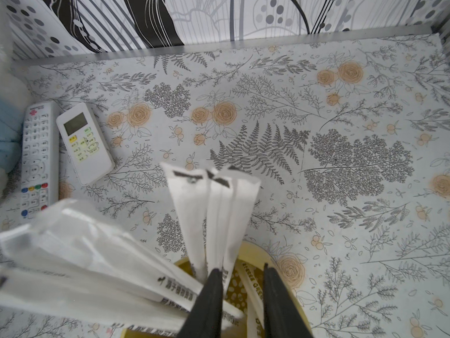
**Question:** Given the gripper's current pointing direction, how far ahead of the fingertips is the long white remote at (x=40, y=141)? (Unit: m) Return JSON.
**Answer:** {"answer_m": 0.226}

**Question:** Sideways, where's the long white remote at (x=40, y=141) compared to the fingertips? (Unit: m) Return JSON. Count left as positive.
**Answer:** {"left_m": 0.322}

